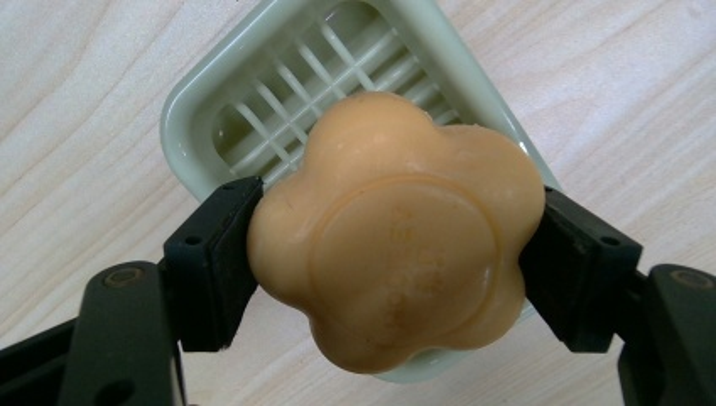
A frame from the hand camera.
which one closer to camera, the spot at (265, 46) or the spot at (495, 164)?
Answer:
The spot at (495, 164)
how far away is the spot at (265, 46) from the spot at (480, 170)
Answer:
2.7 inches
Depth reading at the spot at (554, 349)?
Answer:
6.3 inches
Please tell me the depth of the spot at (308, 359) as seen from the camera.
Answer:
6.4 inches
